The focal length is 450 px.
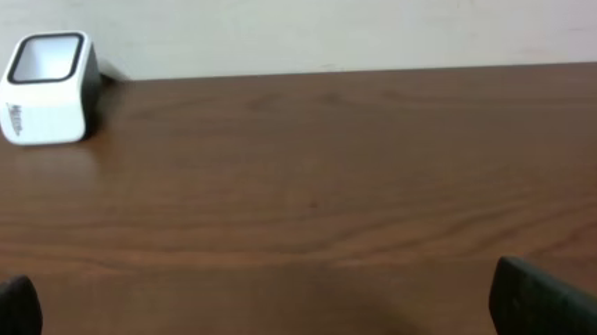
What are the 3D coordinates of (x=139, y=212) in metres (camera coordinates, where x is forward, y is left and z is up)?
(0.370, 0.135, -0.038)

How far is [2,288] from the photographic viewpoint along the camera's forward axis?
0.266ft

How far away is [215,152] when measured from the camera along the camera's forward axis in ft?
1.465

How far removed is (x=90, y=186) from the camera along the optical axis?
0.399 metres

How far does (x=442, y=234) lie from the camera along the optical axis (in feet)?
1.170

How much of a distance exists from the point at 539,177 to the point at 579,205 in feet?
0.136

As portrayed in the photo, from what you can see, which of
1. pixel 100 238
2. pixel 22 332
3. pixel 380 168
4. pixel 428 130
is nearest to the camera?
pixel 22 332

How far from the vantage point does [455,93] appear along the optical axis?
1.855ft

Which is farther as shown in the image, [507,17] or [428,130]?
[507,17]

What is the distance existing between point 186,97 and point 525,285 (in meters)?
0.510

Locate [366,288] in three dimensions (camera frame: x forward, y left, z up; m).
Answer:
(0.312, -0.044, -0.081)

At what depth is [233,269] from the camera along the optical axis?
0.322 m

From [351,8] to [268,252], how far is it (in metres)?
0.365

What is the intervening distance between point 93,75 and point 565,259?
48.3 centimetres

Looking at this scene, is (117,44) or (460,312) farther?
(117,44)

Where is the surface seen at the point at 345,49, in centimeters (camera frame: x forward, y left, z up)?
(60.0, -6.1, 15.8)

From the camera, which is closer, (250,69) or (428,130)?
(428,130)

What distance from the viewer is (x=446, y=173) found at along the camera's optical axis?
16.65 inches

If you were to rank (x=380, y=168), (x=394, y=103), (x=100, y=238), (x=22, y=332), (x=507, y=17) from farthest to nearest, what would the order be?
(x=507, y=17) > (x=394, y=103) > (x=380, y=168) > (x=100, y=238) > (x=22, y=332)

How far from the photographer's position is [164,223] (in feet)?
1.183

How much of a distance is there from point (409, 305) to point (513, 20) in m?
0.458

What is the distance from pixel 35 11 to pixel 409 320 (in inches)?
21.74

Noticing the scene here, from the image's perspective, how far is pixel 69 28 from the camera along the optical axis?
0.547 m
